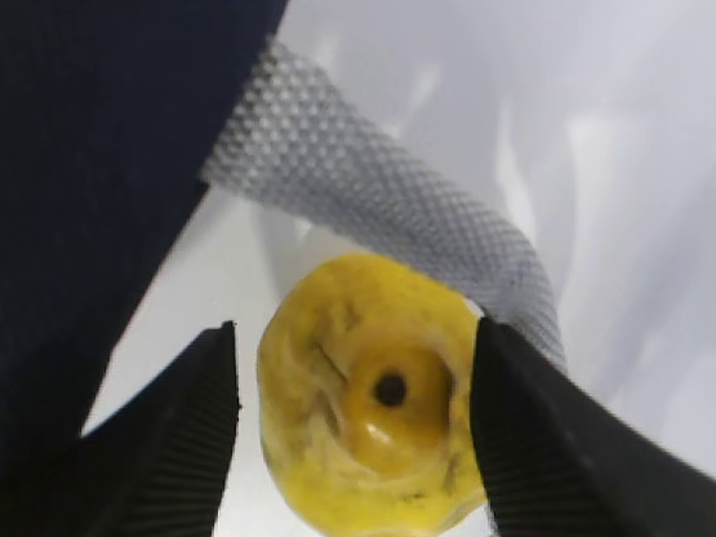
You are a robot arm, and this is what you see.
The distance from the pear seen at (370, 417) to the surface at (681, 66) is 14 cm.
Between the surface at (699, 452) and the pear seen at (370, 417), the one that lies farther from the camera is the surface at (699, 452).
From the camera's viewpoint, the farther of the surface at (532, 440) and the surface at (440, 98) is the surface at (440, 98).
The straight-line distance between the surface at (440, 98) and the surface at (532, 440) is 13 cm.
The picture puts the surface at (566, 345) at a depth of 20 cm.
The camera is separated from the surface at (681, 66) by 19 cm.
